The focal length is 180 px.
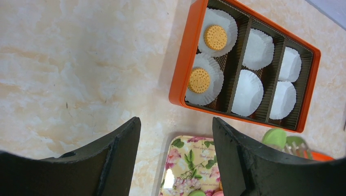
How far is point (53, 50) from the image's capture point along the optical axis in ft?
0.84

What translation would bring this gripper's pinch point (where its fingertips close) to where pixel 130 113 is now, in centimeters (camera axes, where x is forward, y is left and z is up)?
(15.7, 7.9, -0.7)

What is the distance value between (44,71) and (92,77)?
6.4cm

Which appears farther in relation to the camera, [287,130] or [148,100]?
[287,130]

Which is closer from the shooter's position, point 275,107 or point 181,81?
point 181,81

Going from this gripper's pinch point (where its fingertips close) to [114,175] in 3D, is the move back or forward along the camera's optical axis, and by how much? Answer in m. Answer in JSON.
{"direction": "back", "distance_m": 0.063}

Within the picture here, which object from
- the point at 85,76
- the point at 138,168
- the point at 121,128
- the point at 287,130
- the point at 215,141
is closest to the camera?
the point at 121,128

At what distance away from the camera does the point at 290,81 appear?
0.42 meters

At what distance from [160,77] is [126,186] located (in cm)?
23.3

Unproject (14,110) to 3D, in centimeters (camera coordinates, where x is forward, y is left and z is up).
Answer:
(24.4, 22.6, -1.7)

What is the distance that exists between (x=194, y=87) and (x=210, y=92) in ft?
0.13

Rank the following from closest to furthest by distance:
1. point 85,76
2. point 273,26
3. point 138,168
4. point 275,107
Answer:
1. point 85,76
2. point 138,168
3. point 273,26
4. point 275,107

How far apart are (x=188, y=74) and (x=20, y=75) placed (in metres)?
0.24

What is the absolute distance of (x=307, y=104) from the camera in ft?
1.33

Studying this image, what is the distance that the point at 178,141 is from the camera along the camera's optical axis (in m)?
0.34

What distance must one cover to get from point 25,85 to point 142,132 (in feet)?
0.61

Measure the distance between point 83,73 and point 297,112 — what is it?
0.46 metres

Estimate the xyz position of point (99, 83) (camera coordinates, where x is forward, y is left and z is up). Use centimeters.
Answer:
(28.3, 12.3, 2.3)

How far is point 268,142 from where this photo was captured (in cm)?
43.2

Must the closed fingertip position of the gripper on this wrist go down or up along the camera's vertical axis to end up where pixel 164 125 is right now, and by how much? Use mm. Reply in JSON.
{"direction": "down", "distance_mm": 32}

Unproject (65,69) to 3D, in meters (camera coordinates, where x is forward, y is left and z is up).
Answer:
(0.264, 0.166, 0.043)

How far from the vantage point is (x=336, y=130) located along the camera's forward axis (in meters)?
0.56

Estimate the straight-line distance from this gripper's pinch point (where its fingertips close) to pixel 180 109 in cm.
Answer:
19.3

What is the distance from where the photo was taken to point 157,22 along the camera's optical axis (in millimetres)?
312

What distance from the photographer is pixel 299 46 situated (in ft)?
1.31

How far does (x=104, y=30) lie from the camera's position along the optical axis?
0.28 m

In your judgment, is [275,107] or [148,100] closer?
[148,100]
